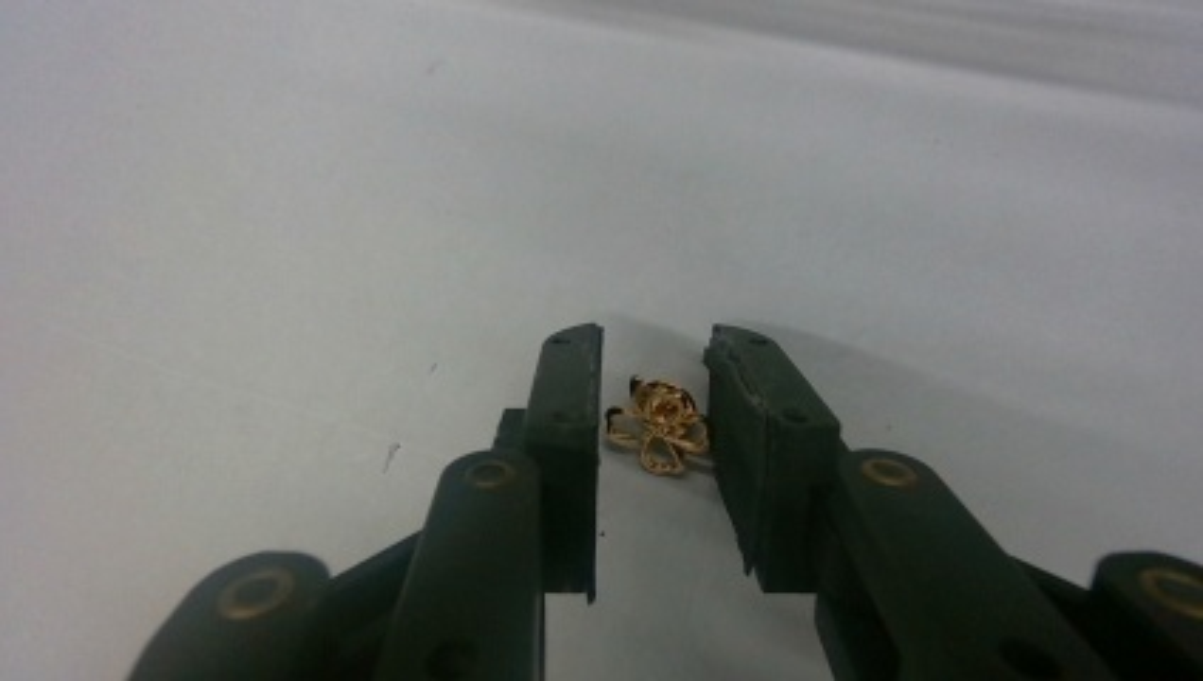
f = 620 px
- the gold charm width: 17 millimeters
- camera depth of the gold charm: 108 millimeters
